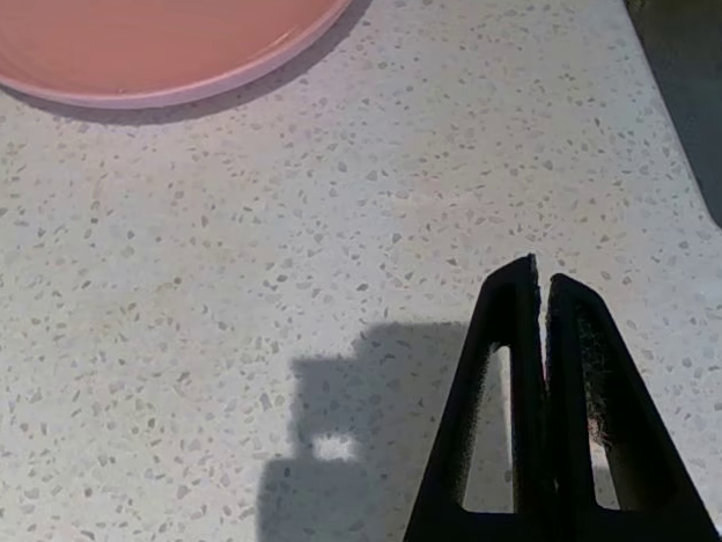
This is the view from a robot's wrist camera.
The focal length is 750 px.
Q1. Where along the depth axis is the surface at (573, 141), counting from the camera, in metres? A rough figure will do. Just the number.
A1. 0.31

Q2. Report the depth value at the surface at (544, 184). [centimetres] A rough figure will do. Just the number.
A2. 30

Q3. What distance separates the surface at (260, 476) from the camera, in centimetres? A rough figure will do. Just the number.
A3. 27

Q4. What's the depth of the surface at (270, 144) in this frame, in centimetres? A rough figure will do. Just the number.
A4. 32

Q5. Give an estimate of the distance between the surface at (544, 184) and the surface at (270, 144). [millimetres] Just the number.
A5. 114

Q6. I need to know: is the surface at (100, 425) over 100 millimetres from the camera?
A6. Yes.

